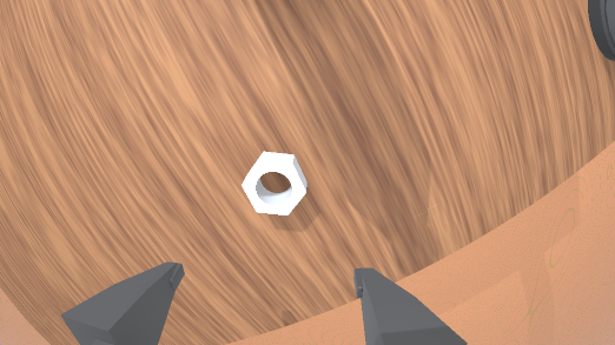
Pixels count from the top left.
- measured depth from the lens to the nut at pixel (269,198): 8 inches.
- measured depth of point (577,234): 42 inches.
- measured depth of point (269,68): 7 inches.
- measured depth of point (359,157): 8 inches.
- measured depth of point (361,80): 8 inches.
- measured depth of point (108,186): 9 inches.
